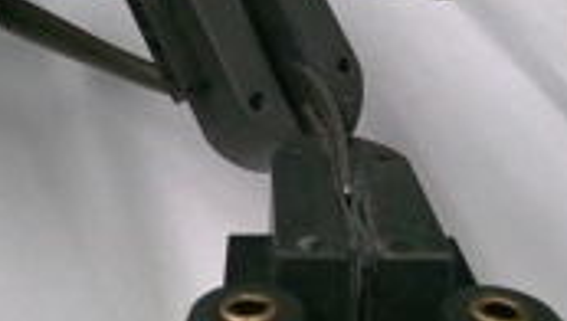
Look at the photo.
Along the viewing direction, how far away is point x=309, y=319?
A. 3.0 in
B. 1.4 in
A.
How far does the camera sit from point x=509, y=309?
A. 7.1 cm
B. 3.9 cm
A.
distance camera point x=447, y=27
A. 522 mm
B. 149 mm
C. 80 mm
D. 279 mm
D.
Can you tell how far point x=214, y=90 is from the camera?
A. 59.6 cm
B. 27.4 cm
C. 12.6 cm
C.
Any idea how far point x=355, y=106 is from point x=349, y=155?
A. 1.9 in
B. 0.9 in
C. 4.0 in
B.
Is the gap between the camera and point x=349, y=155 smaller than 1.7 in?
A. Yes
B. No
B.
